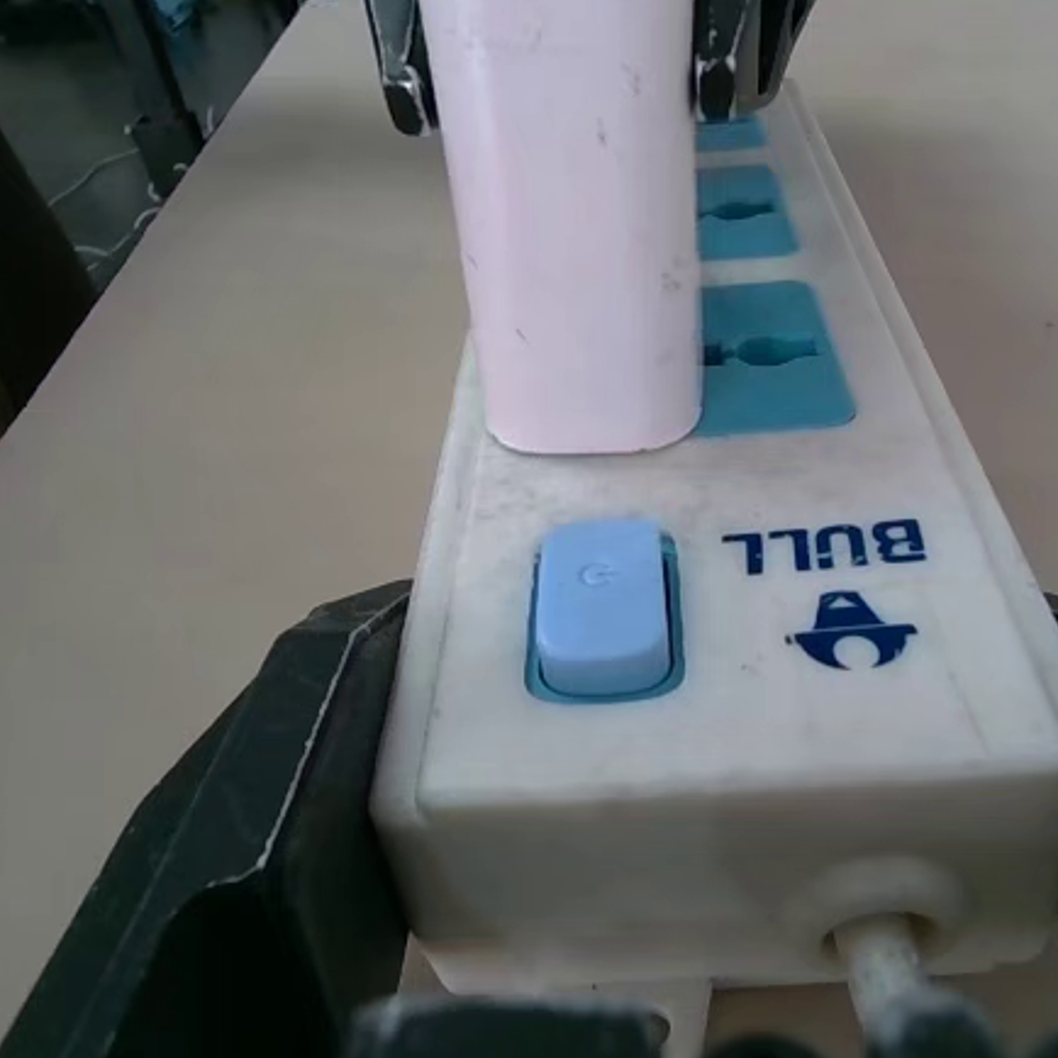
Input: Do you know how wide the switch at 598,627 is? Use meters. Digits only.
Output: 0.010
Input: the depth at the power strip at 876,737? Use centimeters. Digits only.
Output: 7.0
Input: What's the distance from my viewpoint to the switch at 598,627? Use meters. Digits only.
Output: 0.075
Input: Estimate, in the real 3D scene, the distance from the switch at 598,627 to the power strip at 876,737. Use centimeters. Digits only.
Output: 2.2
